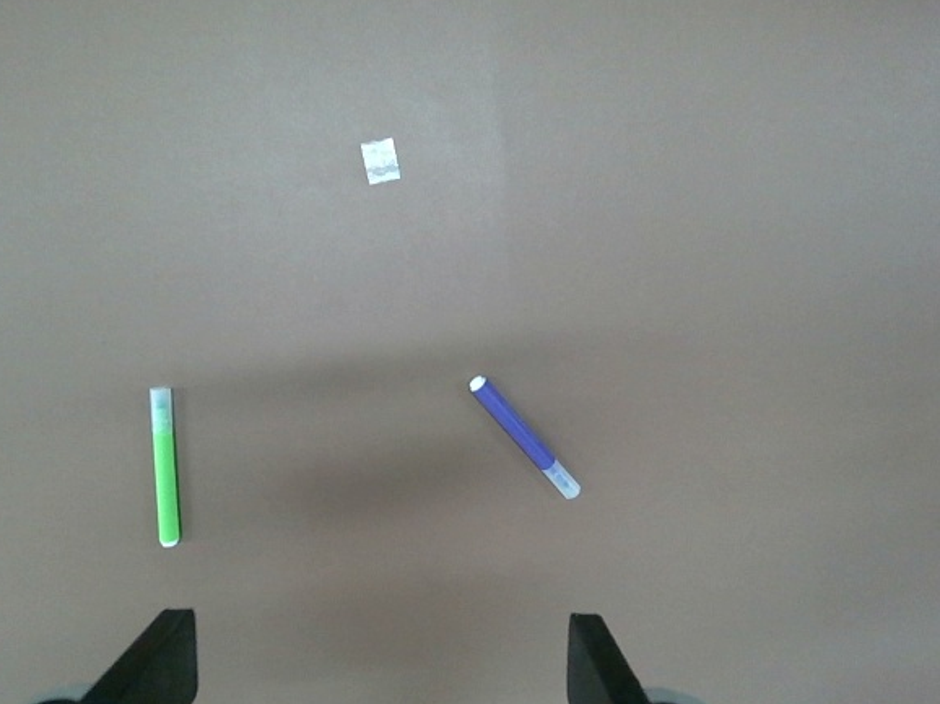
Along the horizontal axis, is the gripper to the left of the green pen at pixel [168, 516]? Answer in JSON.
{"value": false}

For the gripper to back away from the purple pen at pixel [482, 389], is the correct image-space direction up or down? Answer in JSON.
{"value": "down"}

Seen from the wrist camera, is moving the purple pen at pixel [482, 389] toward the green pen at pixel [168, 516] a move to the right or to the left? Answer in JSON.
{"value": "left"}

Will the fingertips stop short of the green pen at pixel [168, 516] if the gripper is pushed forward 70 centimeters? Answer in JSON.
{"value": false}

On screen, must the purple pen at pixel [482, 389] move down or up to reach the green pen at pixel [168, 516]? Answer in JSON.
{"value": "down"}

